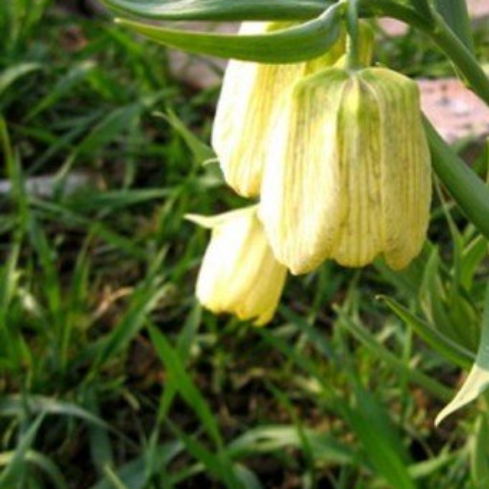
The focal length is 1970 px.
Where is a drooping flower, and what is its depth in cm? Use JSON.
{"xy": [348, 171], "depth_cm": 44.9}
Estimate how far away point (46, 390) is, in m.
0.70
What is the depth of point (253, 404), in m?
0.72
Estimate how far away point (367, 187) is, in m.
0.45
